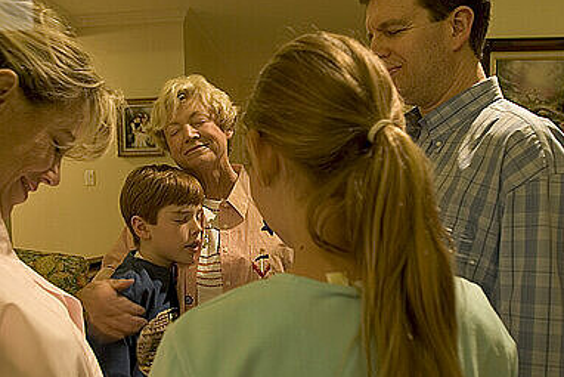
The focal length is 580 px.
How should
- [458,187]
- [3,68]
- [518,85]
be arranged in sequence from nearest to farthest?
[3,68]
[458,187]
[518,85]

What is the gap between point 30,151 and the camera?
489mm

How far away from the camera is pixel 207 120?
3.69 ft

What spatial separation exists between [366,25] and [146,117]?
1.30 m

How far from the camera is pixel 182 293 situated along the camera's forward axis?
1.01m

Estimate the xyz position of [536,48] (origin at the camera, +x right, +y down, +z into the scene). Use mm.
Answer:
(1085, -596, 2553)

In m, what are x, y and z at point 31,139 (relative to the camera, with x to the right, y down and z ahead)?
(-0.21, -0.04, 0.48)

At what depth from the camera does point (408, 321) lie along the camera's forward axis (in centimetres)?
38

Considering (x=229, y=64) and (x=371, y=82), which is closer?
(x=371, y=82)

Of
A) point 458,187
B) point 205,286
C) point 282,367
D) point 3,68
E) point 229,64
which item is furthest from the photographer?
point 229,64

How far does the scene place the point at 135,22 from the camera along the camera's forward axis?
201cm

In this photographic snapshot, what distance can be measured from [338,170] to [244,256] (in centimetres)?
69

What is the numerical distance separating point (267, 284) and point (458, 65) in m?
0.53

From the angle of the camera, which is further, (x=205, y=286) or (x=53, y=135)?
(x=205, y=286)

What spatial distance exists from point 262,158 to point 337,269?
0.32ft

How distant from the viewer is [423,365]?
15.0 inches

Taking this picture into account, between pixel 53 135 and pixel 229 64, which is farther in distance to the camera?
pixel 229 64

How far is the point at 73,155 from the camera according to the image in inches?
21.4

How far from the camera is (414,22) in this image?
2.51 feet

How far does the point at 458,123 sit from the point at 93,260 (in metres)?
0.99

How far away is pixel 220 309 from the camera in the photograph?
367 mm

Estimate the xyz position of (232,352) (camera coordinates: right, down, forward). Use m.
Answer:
(-0.03, 0.10, 0.36)

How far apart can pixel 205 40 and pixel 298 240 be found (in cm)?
254
